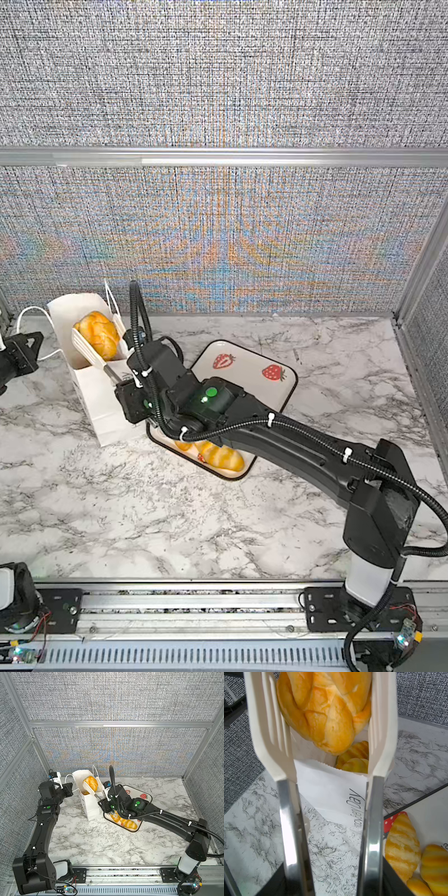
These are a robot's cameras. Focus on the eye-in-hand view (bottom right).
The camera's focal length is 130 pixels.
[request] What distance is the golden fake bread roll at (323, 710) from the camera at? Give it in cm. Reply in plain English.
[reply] Seen from the camera, the golden fake bread roll at (323, 710) lies at a depth of 9.2 centimeters.
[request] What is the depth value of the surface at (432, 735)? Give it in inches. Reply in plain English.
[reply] The surface at (432, 735) has a depth from the camera of 15.6 inches.
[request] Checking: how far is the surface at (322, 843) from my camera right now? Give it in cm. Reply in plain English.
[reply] The surface at (322, 843) sits 34.0 centimeters from the camera.
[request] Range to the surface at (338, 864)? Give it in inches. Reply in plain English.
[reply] The camera sees the surface at (338, 864) at a depth of 12.3 inches.
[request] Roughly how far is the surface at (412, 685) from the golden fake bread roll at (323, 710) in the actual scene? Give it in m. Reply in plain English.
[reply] distance from the surface at (412, 685) to the golden fake bread roll at (323, 710) is roughly 0.473 meters
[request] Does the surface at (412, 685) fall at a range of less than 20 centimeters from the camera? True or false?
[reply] False.
